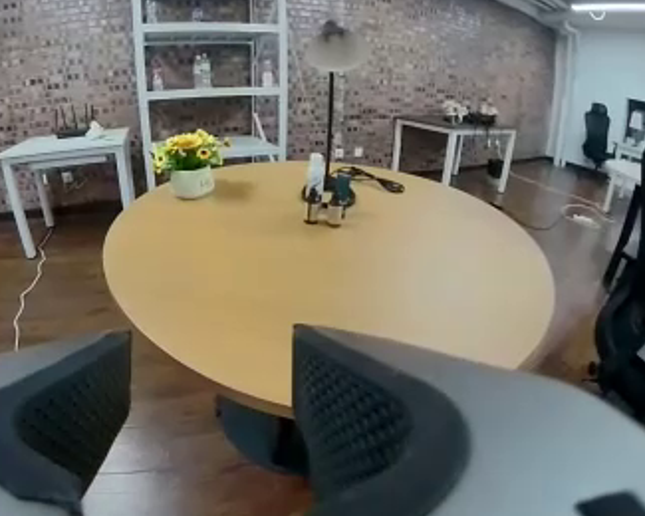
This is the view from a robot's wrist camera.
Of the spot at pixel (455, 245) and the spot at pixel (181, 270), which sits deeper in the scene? the spot at pixel (455, 245)
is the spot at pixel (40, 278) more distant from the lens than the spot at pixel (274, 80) no
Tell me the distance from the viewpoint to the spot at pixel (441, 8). around 2.81 m
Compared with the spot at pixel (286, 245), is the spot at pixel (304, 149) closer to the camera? no
